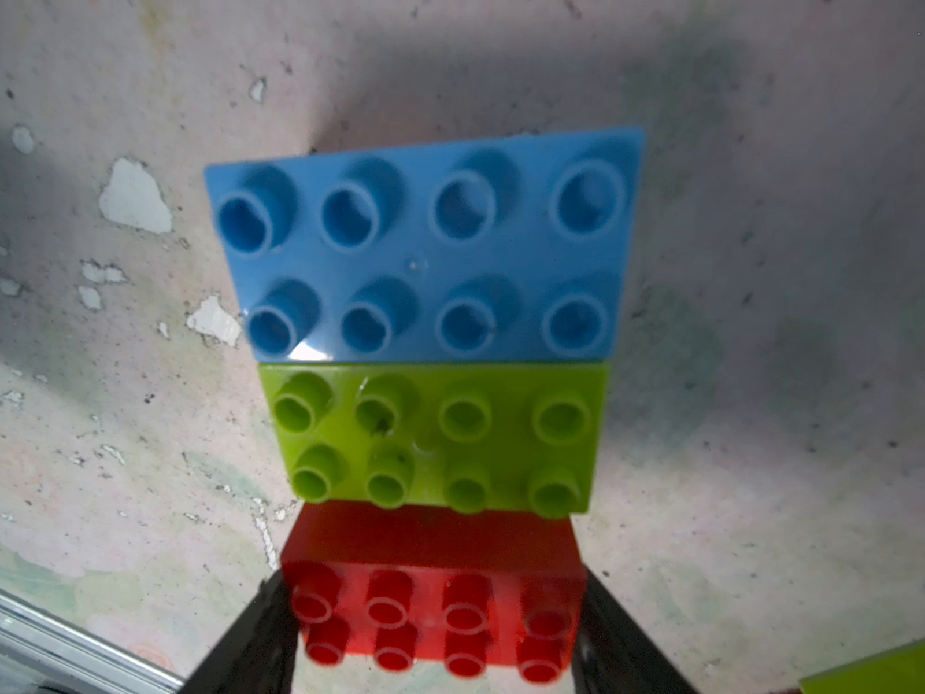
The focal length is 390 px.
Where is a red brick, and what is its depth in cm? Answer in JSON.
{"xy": [435, 607], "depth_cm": 8.2}
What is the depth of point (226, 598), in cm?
18.2
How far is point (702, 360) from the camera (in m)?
0.10
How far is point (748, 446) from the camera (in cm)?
10.7
